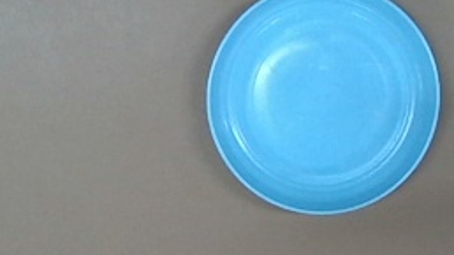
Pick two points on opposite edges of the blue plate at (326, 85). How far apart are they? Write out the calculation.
Physical span: about 19.8 cm
Opposite edges: (208, 97), (439, 97)
Apparent span = 439 - 208 = 231 px
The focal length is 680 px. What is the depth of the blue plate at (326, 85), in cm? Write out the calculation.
Depth = focal length * physical span / apparent span = 680 * 19.8 / 231 = 58.3 cm
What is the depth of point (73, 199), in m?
0.630
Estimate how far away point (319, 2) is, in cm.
58.5
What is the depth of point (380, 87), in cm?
60.2
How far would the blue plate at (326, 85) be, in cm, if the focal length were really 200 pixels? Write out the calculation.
Depth = focal length * physical span / apparent span = 200 * 19.8 / 231 = 17.1 cm
